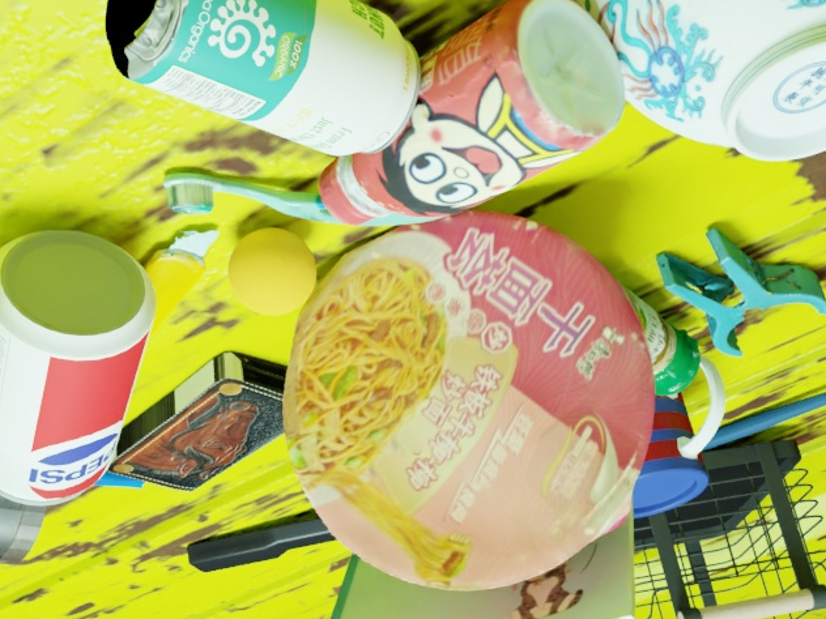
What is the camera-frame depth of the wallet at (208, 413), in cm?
69.4
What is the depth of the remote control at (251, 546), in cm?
86.8
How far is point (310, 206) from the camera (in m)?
0.524
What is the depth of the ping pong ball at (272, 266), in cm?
55.0
